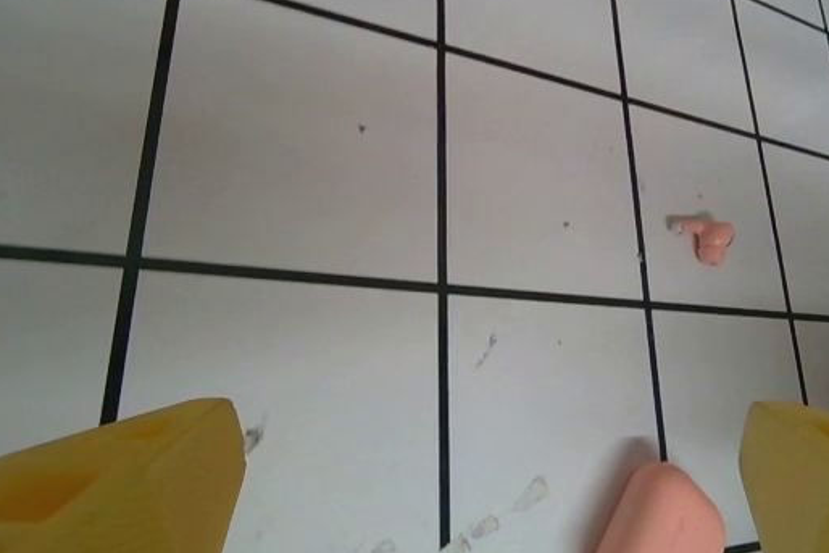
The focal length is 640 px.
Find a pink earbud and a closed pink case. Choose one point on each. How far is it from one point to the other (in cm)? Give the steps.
Pink earbud: pixel (710, 239), depth ~ 29.8 cm
Closed pink case: pixel (657, 526), depth ~ 22.3 cm
Gap across the image ~ 10.7 cm
Depth gap = 29.8 - 22.3 = 7.5 cm
Total distance = sqrt(gap across the image**2 + depth gap**2) = sqrt(10.7**2 + 7.5**2) = 13.1 cm
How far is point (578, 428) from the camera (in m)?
0.242
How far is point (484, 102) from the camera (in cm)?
26.6
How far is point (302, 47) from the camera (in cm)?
23.0
